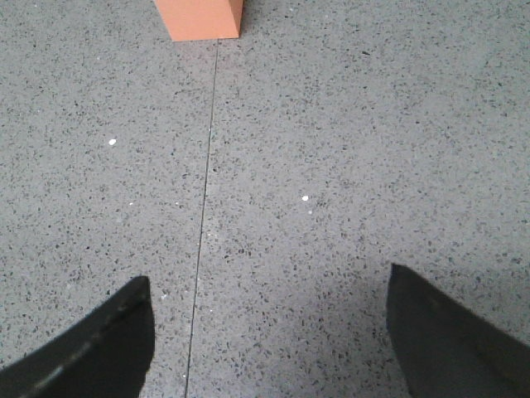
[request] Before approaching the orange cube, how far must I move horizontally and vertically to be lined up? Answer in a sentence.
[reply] To face the orange cube head-on, the hand should translate 2.5 inches to the left and 3.3 inches up.
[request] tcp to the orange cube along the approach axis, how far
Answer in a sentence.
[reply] Moving straight along its axis, the tool tip reaches the level of the orange cube after 10.7 inches.
